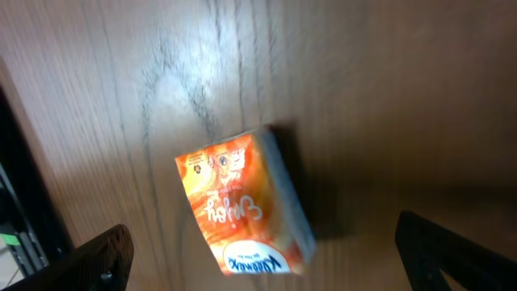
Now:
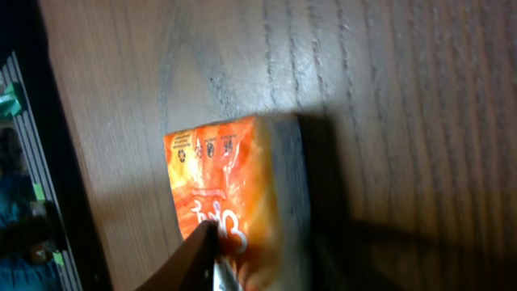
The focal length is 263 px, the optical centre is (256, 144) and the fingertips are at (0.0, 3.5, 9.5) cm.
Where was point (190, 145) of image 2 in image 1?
[203, 160]
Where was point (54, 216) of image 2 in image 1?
[8, 201]
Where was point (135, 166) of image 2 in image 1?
[108, 152]
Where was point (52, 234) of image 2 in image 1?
[8, 217]
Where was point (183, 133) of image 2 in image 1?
[196, 153]
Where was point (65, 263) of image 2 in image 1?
[21, 242]
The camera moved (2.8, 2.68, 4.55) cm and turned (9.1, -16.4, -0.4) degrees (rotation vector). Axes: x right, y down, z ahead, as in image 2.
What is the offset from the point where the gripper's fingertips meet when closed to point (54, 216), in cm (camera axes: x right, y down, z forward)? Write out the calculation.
Match in image 1: (8, 201)
Lens distortion: small
Without the rotation = (8, 201) rotated by (-9.1, 16.4, 0.4) degrees = (115, 230)
Disparity in x = 115 - 54 = 61 px
Pixels from centre = 115 - 256 = -141 px
Depth = (focal length * move right - pixels from centre * move ahead) / disparity = (263 * 2.8 - (-141) * 4.55) / 61 = (736.4 - (-641.55)) / 61 = 1377.95 / 61 = 22.6 cm
Right of the camera: about -17.6 cm
Down from the camera: about 6.3 cm
Offset = (right, down, depth) - fingertips = (-17.6, 6.3, 22.6) - (0.0, 3.5, 9.5) = (-17.6, 2.8, 13.1) cm
Between the fingers? no
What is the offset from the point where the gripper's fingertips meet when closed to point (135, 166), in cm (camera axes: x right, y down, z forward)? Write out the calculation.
Match in image 1: (108, 152)
Lens distortion: small
Without the rotation = (108, 152) rotated by (-9.1, 16.4, 0.4) degrees = (194, 191)
Disparity in x = 194 - 135 = 59 px
Pixels from centre = 194 - 256 = -62 px
Depth = (focal length * move right - pixels from centre * move ahead) / disparity = (263 * 2.8 - (-62) * 4.55) / 59 = (736.4 - (-282.1)) / 59 = 1018.5 / 59 = 17.3 cm
Right of the camera = (x - centre x) * depth / focal length = (135 - 256) * 17.3 / 263 = -8.0 cm
Down from the camera = (y - centre y) * depth / focal length = (166 - 144) * 17.3 / 263 = 1.4 cm
Offset = (right, down, depth) - fingertips = (-8.0, 1.4, 17.3) - (0.0, 3.5, 9.5) = (-8.0, -2.1, 7.8) cm
Between the fingers? no
